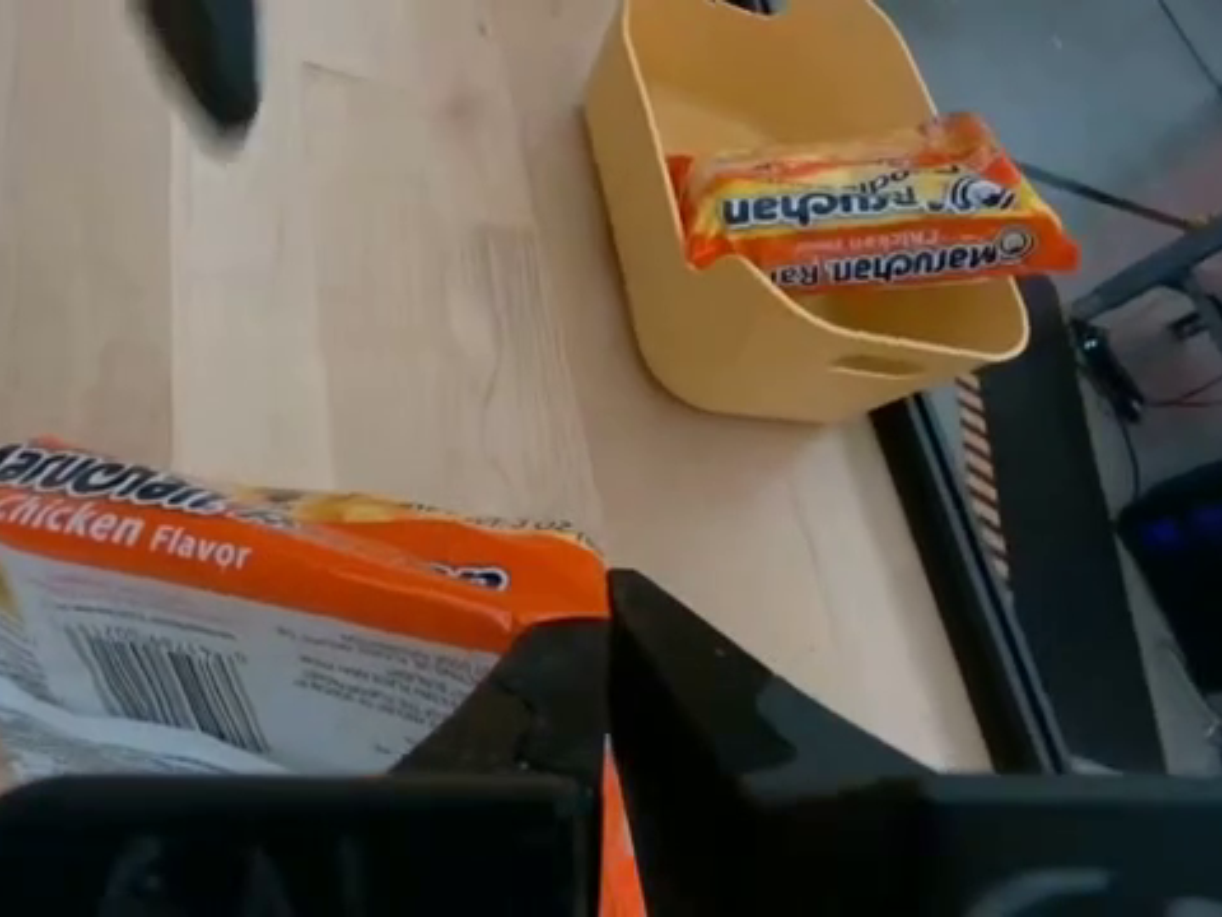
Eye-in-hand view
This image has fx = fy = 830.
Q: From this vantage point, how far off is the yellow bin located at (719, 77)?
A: ~39.9 cm
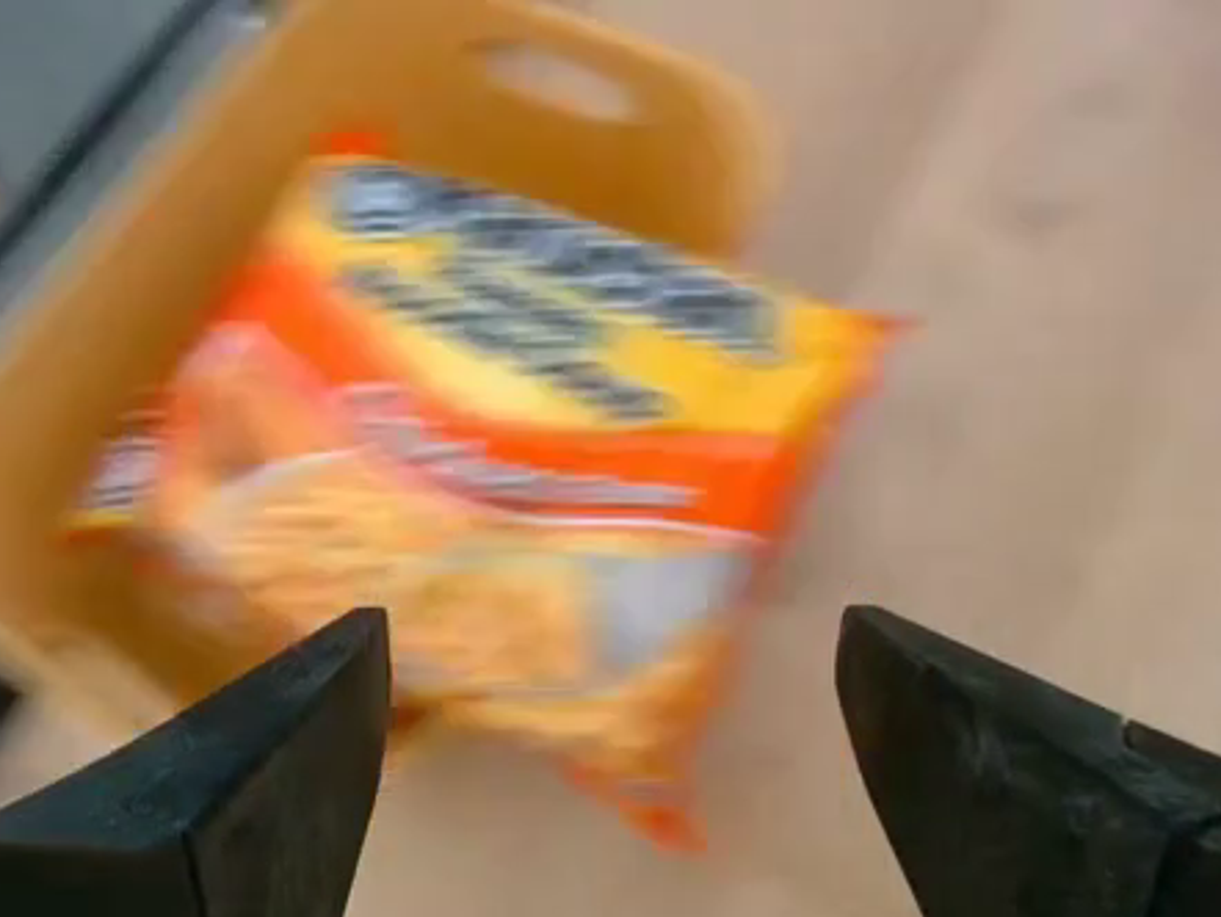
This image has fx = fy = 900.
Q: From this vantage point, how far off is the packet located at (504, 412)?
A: ~17.1 cm
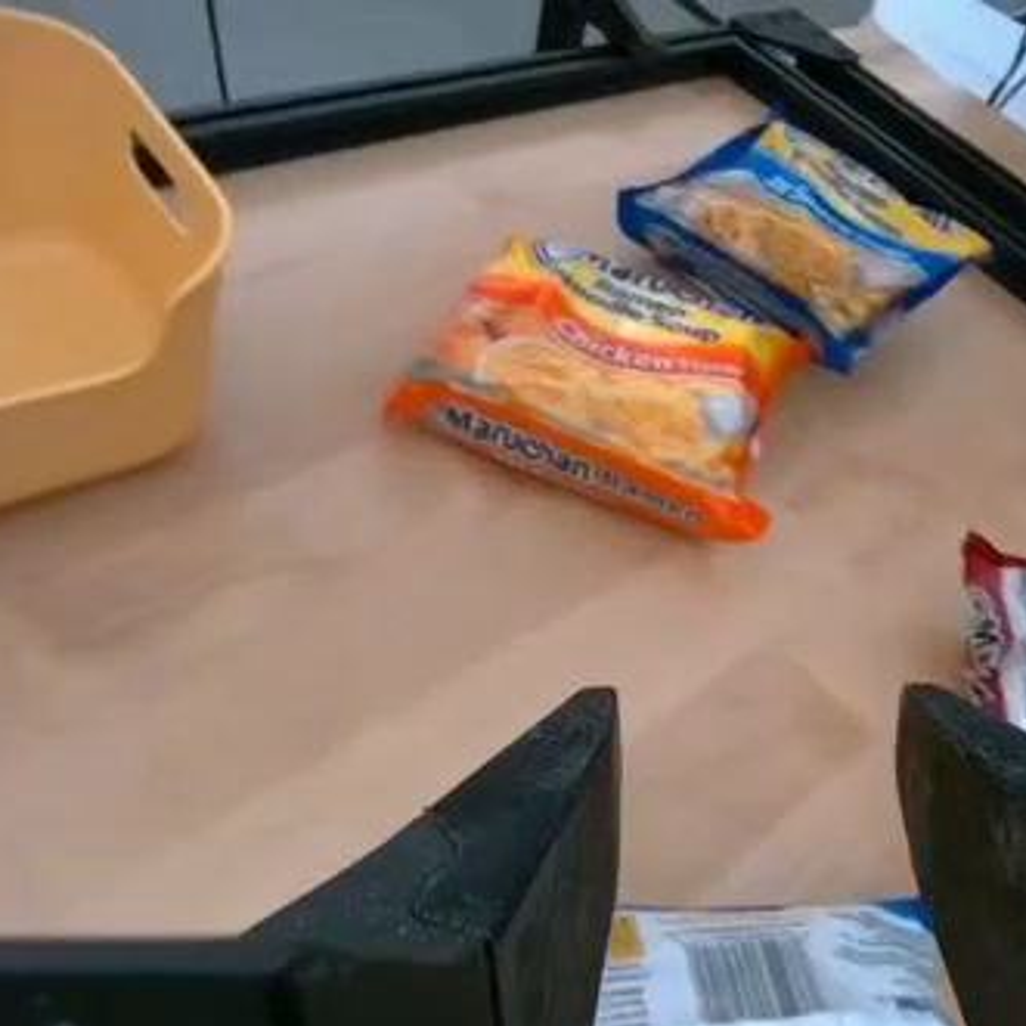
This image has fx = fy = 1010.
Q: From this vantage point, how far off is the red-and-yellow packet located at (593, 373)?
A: ~35.5 cm
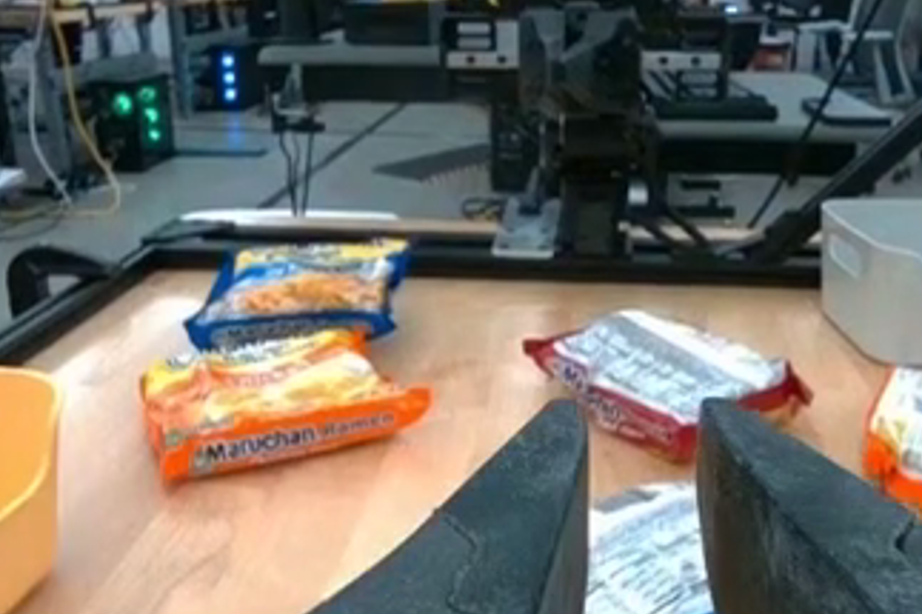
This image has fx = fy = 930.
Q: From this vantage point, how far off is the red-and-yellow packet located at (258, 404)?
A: ~47.2 cm
